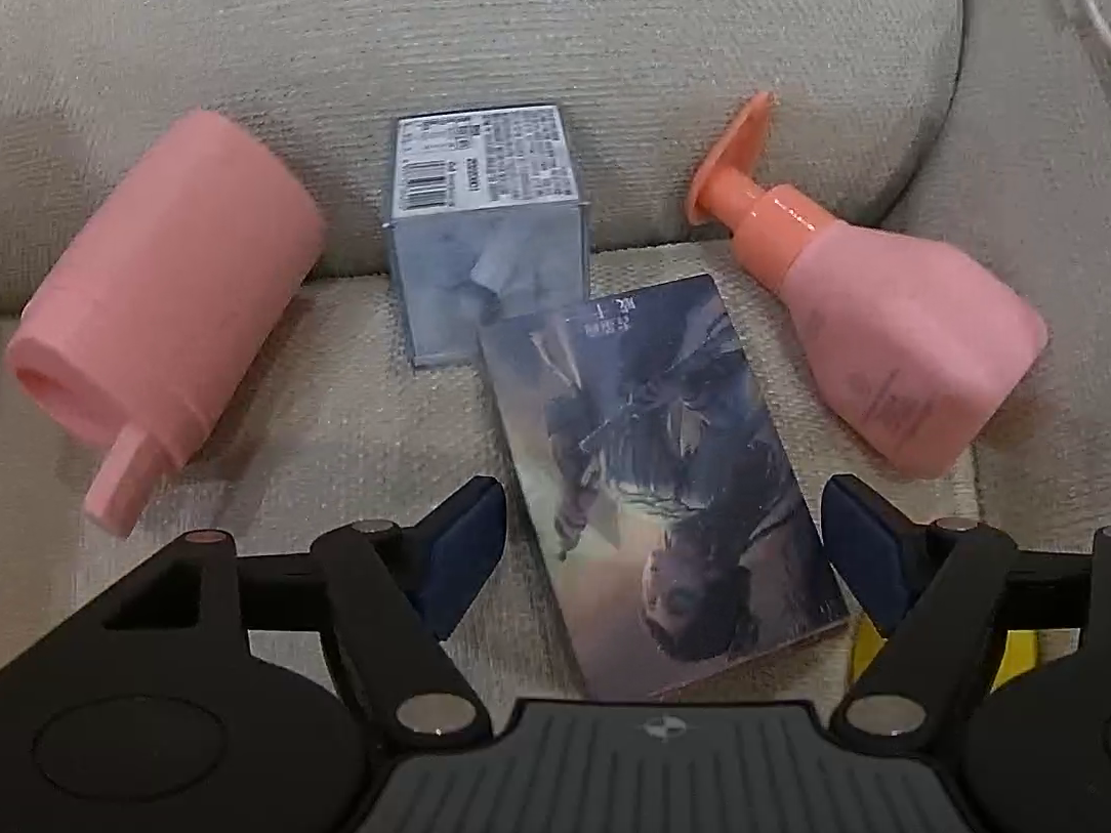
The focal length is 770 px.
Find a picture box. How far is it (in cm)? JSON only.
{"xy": [661, 487], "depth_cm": 14.5}
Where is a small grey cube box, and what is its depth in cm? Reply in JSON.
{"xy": [487, 241], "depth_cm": 16.8}
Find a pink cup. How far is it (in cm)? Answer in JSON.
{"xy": [169, 292], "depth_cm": 13.0}
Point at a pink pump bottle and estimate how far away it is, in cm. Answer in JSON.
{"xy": [897, 333], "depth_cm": 17.8}
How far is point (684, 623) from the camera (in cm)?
13.6
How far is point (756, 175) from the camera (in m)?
0.23
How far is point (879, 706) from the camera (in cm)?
6.0
